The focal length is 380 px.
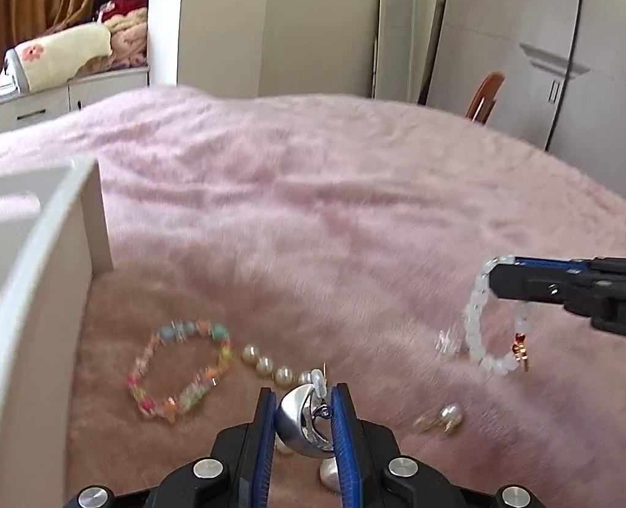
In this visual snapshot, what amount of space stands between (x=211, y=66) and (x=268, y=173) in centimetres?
118.1

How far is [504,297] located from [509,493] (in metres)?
0.135

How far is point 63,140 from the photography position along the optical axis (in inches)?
19.91

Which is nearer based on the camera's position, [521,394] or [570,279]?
[570,279]

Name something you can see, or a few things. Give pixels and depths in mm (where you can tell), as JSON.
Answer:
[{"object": "pearl strand", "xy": [272, 366]}, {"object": "silver shell-shaped earring", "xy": [301, 421], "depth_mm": 104}, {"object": "wooden chair", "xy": [485, 95], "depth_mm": 1396}, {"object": "multicoloured bead bracelet", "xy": [178, 372]}, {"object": "small pearl earring", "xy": [443, 419], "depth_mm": 198}]

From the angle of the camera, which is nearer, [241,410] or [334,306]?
[241,410]

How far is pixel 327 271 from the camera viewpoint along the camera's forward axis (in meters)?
0.304

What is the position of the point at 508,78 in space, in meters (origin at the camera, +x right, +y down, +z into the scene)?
(1.205, -1.133, 1.921)

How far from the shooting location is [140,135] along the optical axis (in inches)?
19.87

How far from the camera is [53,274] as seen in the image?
0.542 ft

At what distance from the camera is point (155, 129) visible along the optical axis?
51.0 cm

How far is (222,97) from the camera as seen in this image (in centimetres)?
142.5

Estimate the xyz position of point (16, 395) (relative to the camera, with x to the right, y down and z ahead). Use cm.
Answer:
(-11.5, 5.0, 10.3)

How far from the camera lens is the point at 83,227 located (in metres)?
0.247

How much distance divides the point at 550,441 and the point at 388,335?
5.38 inches

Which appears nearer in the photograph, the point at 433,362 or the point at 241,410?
the point at 241,410

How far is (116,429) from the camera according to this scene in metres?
0.170

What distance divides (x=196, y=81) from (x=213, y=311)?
1336 mm
